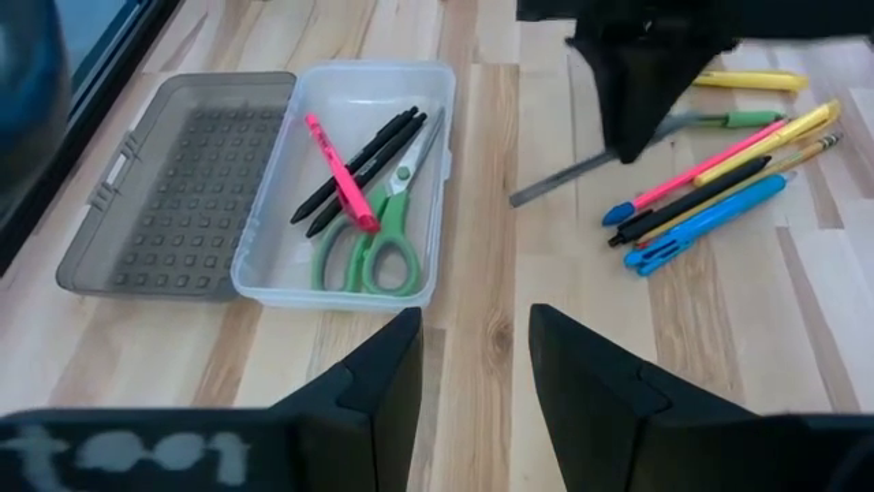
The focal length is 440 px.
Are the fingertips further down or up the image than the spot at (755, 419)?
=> The fingertips are further up in the image.
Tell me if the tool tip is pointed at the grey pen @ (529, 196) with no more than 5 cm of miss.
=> no
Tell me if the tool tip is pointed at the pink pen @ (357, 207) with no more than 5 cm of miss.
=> no
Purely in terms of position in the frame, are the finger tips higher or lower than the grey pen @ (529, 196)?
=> In the frame, the finger tips appear lower than the grey pen @ (529, 196).
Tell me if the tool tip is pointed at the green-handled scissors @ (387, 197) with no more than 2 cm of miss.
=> no
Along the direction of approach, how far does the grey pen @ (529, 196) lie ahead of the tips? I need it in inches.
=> It's 9.2 in.
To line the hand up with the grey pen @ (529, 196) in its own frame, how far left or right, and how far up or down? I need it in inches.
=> To center the grey pen @ (529, 196) on the tool axis, the gripper moves 2.2 in right and 0.8 in down.
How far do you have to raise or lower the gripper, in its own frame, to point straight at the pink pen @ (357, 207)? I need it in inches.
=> For the arm to point straight at the pink pen @ (357, 207), its up/down shift in the end effector's frame is 0.9 in down.
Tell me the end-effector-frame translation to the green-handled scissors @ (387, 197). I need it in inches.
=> Go 2.0 in left, 0.8 in down and 9.1 in forward.
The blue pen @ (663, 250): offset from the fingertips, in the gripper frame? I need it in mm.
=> In gripper coordinates, the offset from the fingertips to the blue pen @ (663, 250) is 138 mm right, 45 mm down and 180 mm forward.
